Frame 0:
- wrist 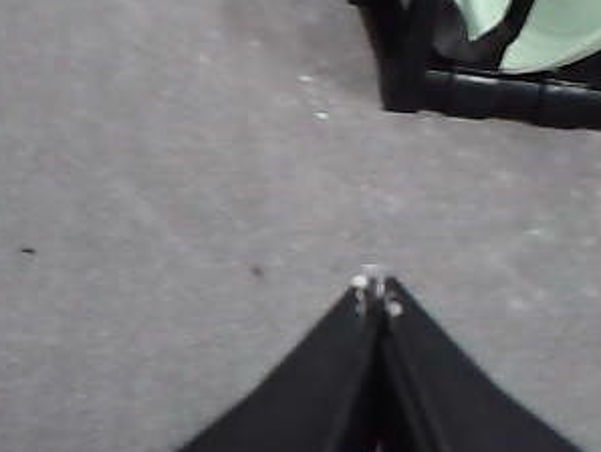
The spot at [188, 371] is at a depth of 10.9 inches.
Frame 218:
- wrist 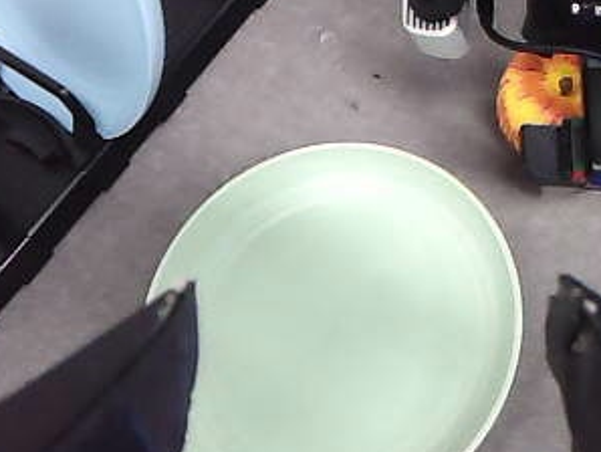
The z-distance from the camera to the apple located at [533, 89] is 17.9 inches.
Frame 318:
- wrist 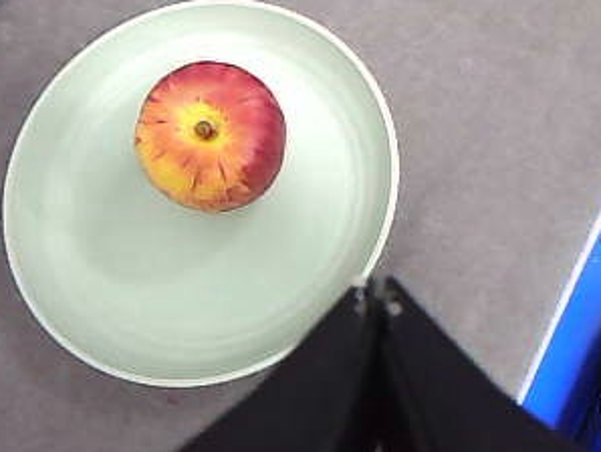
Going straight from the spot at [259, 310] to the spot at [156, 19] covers 6.5 inches.
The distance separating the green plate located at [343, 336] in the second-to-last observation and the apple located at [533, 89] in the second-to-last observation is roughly 6.4 inches.
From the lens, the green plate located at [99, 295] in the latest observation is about 18.8 inches away.
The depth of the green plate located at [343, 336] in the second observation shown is 19.5 inches.
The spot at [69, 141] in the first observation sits 13.6 inches from the camera.
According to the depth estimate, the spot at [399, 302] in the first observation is 4.8 inches from the camera.
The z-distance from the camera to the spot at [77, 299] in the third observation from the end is 11.4 inches.
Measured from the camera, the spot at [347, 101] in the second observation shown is 21.9 inches away.
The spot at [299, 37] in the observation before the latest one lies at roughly 23.1 inches from the camera.
